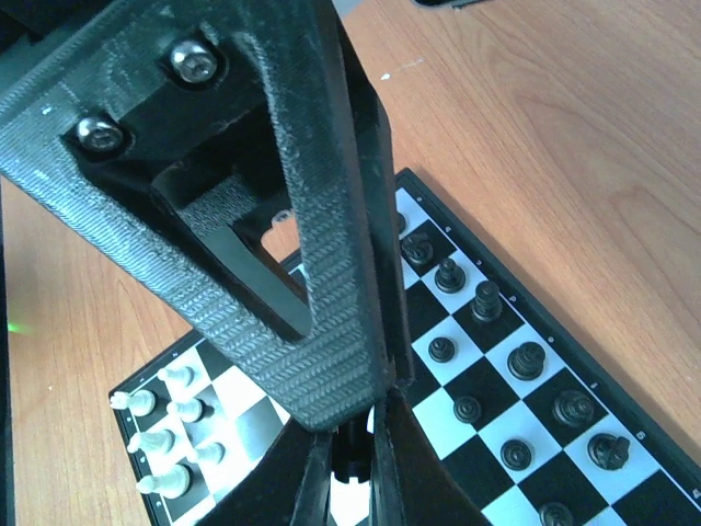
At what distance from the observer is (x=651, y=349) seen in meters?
0.248

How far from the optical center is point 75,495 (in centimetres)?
31.5

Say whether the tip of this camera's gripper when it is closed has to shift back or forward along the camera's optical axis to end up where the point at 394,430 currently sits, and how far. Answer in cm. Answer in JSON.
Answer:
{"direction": "back", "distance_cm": 2.6}

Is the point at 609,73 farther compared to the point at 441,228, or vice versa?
the point at 609,73

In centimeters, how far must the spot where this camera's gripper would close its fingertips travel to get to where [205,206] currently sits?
6.7

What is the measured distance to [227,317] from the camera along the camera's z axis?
0.073 m

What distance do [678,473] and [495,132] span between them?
0.242 m

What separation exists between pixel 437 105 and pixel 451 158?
5.3cm

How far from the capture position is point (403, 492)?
5.3cm

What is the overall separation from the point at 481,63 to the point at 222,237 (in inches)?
12.67

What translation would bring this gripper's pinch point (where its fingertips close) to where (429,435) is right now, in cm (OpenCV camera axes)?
(4.5, 6.9, 15.3)

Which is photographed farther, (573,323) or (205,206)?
(573,323)

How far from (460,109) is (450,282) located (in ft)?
0.510

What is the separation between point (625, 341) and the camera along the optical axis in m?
0.253

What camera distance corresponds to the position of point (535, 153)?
313 millimetres

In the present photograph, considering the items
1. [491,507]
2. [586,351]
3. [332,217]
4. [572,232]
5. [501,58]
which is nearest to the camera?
[332,217]

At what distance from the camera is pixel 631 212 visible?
0.916ft

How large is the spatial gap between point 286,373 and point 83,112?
0.055m

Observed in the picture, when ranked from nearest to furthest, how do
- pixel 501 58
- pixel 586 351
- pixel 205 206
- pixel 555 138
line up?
pixel 205 206
pixel 586 351
pixel 555 138
pixel 501 58

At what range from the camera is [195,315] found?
0.241ft

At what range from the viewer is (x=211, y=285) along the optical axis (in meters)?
0.073

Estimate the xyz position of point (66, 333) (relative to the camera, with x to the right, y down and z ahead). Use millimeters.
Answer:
(-249, 64, 372)

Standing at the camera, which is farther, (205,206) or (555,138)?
(555,138)

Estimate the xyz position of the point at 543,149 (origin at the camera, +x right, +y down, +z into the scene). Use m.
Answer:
(0.142, -0.082, 0.313)

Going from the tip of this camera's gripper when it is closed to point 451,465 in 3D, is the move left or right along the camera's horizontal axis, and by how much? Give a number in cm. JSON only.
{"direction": "right", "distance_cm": 5.6}

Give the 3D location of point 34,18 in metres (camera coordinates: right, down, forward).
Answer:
(-0.055, -0.042, 0.074)

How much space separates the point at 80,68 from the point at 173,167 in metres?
0.039
